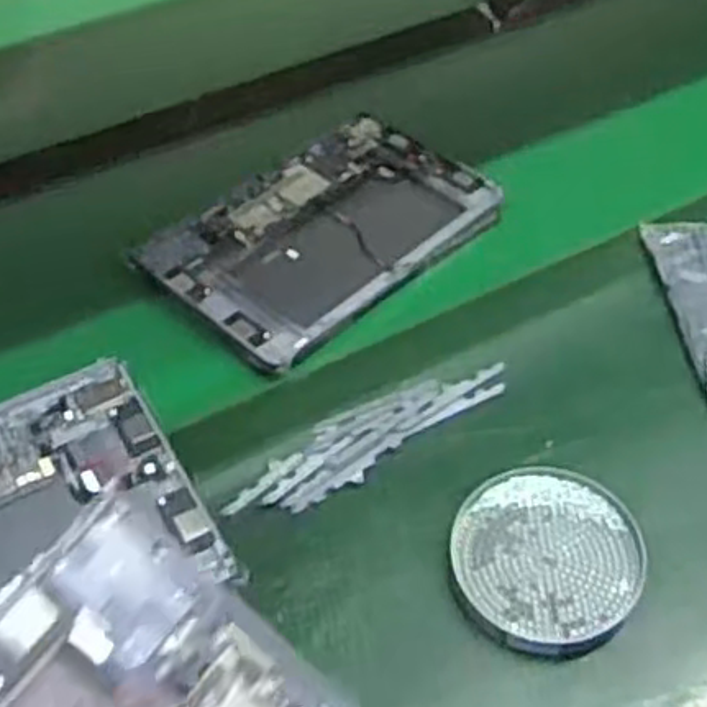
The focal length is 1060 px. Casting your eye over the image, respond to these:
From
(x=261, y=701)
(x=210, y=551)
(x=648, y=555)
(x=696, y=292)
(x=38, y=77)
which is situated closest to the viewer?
(x=261, y=701)

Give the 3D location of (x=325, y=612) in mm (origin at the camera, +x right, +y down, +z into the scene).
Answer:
(-15, 149, 618)

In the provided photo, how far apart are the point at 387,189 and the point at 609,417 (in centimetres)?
26.2

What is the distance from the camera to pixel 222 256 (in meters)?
0.789

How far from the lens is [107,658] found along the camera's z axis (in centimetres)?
37.8

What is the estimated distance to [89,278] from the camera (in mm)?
1053

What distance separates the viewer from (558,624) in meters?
0.609

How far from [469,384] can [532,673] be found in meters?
0.199

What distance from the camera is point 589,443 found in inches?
27.26

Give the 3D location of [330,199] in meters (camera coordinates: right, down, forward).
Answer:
(-0.017, -0.122, 0.833)

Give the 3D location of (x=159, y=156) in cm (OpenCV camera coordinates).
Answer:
(-19.2, -19.8, 106.4)

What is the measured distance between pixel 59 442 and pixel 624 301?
402 mm

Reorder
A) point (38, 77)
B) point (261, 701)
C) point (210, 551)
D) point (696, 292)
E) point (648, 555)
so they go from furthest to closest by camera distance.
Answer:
point (38, 77)
point (696, 292)
point (648, 555)
point (210, 551)
point (261, 701)

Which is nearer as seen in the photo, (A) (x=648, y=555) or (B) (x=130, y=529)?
(B) (x=130, y=529)

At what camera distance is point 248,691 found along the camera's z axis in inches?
15.47

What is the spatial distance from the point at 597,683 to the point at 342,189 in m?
0.426

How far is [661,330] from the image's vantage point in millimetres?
741

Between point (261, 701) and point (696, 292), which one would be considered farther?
point (696, 292)

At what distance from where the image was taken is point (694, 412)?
2.306 ft

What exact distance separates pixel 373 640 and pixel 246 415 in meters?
0.171

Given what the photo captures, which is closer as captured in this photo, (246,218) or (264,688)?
(264,688)

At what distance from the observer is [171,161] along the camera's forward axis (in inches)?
42.20

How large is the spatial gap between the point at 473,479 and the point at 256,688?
0.308m
